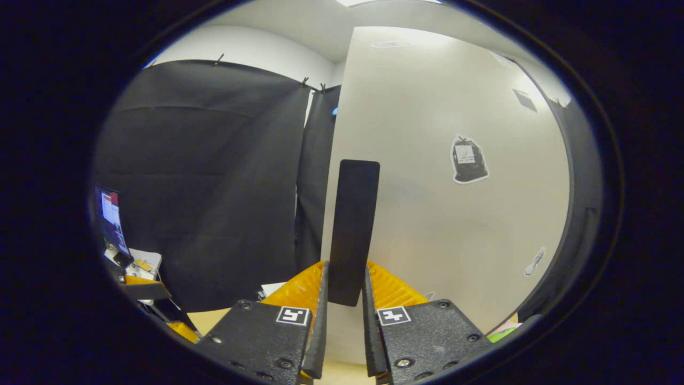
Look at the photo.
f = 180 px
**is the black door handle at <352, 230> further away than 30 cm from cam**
No

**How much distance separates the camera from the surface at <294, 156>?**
The surface at <294, 156> is at a depth of 104.8 cm.

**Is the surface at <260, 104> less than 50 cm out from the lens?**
No

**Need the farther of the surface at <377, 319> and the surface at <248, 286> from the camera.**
Seen from the camera, of the surface at <377, 319> and the surface at <248, 286> the further one is the surface at <248, 286>.

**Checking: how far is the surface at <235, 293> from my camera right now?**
The surface at <235, 293> appears at a camera distance of 72.0 cm.

